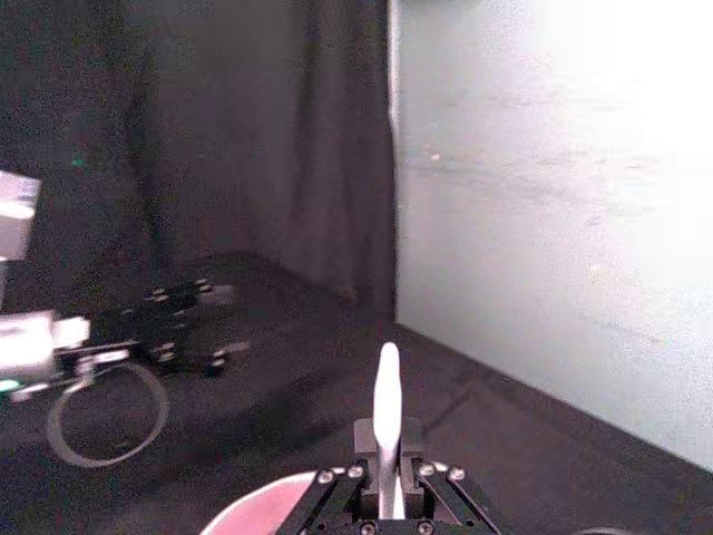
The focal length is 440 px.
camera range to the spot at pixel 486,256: 837 mm
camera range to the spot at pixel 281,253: 952 mm
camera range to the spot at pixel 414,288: 1003 mm
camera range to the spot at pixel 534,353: 820 mm
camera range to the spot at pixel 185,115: 763 mm
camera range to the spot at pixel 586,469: 376 mm
